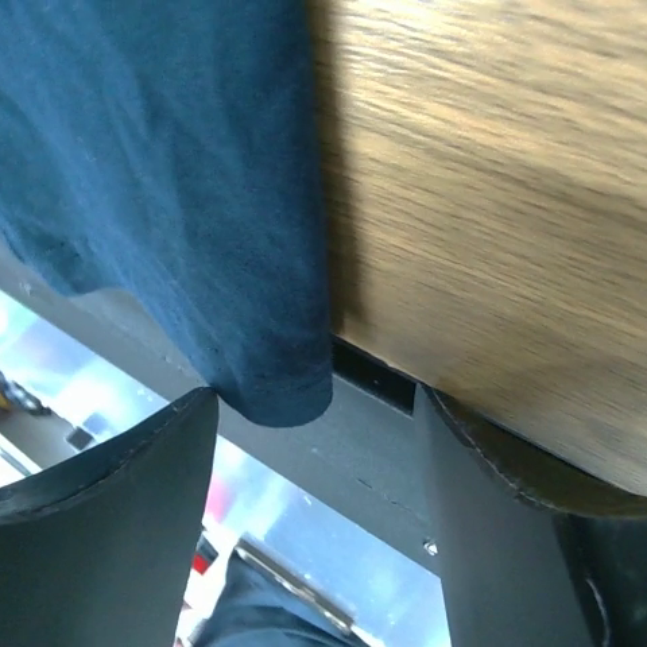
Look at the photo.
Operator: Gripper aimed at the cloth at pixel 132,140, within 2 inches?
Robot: No.
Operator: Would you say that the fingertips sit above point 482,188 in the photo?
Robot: No.
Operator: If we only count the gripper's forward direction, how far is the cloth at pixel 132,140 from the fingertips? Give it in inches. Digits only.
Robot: 0.6
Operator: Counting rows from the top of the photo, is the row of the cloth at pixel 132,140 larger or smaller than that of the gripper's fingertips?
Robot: Smaller.
